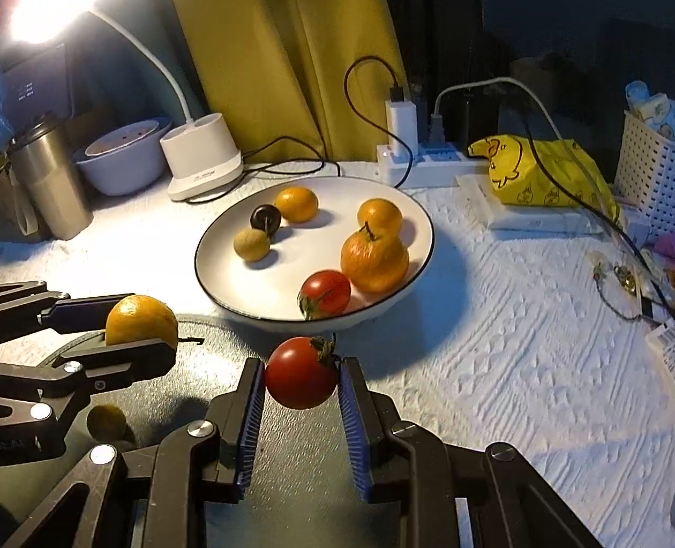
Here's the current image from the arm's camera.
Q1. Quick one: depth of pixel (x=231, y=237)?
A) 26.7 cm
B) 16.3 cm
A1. A) 26.7 cm

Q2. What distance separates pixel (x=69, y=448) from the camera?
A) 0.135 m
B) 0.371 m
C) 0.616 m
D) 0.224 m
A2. A) 0.135 m

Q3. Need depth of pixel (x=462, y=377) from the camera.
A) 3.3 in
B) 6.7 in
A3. B) 6.7 in

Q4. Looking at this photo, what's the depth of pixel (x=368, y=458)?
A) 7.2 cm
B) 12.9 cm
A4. A) 7.2 cm

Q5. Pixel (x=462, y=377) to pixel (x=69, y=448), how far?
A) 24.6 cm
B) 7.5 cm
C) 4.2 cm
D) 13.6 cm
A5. A) 24.6 cm

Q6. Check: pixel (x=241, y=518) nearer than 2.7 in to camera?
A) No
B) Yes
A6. A) No

